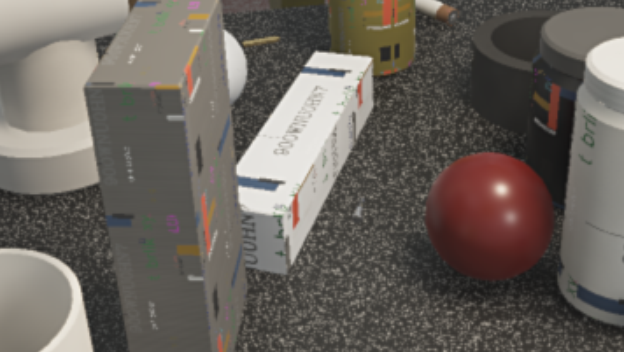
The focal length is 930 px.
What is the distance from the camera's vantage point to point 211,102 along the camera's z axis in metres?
0.398

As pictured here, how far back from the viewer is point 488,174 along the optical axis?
47.5 cm

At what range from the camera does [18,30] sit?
0.532 metres

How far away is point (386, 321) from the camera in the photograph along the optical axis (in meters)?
0.485

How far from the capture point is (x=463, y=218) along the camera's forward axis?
0.472 metres

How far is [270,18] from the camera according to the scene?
0.804 m

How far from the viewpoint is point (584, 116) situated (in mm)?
429

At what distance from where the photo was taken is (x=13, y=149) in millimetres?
572
